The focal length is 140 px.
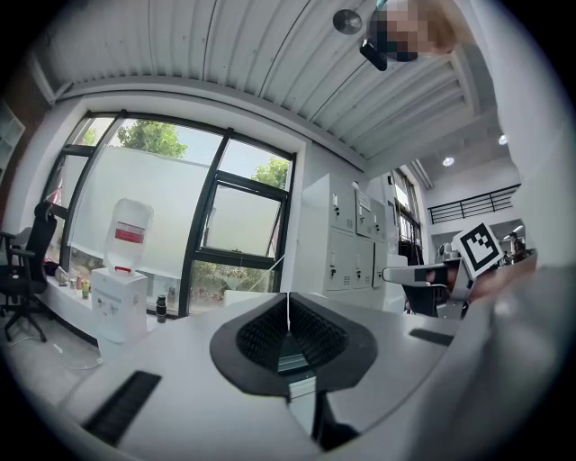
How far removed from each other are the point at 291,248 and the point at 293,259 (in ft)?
0.461

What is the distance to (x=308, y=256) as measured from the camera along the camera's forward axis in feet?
3.555

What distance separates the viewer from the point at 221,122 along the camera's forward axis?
1.368m

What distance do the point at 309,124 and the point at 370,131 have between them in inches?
36.87

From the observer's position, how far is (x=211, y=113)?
4.002 feet

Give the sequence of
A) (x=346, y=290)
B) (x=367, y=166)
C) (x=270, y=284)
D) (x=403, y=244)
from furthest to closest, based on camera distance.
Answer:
1. (x=403, y=244)
2. (x=367, y=166)
3. (x=270, y=284)
4. (x=346, y=290)

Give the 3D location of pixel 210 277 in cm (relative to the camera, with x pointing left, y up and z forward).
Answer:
(78.9, -50.5, 124.4)

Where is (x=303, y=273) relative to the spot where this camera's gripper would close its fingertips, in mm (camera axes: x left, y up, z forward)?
(-129, -317, 979)

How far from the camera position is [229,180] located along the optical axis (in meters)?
1.394

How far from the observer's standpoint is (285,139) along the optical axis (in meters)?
1.610

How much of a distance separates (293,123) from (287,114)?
15.0cm

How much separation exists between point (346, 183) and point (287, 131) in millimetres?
1058

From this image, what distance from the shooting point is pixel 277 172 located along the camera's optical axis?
178.0cm

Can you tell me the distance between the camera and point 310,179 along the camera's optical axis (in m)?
1.556

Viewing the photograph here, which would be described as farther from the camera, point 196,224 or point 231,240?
point 231,240

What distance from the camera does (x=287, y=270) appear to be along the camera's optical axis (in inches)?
53.74

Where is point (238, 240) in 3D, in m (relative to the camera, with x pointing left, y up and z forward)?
(0.588, -0.147, 1.575)

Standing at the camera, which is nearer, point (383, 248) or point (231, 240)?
point (383, 248)

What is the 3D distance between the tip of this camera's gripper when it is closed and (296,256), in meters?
1.171

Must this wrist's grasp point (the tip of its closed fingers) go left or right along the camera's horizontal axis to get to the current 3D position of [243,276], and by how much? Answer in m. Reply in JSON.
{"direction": "left", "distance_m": 0.483}

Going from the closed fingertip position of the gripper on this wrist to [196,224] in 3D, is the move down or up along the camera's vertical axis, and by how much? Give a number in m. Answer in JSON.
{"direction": "up", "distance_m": 0.091}

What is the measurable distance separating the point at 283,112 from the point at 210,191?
1.324 meters

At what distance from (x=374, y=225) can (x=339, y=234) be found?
0.552m

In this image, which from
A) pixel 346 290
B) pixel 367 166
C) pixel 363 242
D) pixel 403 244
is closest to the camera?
pixel 346 290

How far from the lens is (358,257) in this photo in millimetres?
1046

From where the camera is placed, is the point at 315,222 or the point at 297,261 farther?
the point at 297,261

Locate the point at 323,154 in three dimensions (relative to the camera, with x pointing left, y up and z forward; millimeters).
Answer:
(-521, 1064, 1771)
